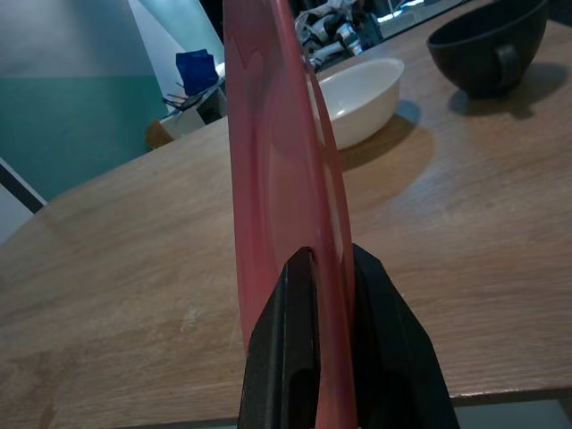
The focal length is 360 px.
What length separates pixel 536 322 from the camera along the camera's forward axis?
171 mm

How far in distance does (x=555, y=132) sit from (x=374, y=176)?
134 millimetres

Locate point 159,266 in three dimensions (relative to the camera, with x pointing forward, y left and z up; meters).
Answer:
(0.396, 0.140, -0.061)

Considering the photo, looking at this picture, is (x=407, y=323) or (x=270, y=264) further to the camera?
(x=270, y=264)

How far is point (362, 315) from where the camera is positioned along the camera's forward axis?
0.08 metres

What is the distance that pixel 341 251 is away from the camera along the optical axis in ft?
0.27

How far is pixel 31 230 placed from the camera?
0.79 metres

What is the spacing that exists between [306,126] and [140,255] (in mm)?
410

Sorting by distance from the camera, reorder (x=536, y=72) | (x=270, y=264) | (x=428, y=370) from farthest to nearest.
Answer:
(x=536, y=72), (x=270, y=264), (x=428, y=370)

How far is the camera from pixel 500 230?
218mm

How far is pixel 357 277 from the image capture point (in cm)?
8.4

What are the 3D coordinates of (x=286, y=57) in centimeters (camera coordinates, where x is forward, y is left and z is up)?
(8.1, 0.0, 3.4)

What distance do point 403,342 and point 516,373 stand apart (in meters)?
0.13

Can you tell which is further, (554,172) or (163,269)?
(163,269)

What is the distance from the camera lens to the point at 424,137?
0.34 meters

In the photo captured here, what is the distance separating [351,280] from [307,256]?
1.3 cm

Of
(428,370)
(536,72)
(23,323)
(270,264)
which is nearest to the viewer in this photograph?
(428,370)

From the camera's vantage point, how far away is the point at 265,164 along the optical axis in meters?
0.17

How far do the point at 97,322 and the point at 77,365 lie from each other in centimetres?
4.6

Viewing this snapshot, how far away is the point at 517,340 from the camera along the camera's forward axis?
169 mm

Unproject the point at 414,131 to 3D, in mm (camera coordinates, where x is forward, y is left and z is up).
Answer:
(349, -122, 76)

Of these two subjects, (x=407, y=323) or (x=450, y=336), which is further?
(x=450, y=336)

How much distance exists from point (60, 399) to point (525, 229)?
38.3cm
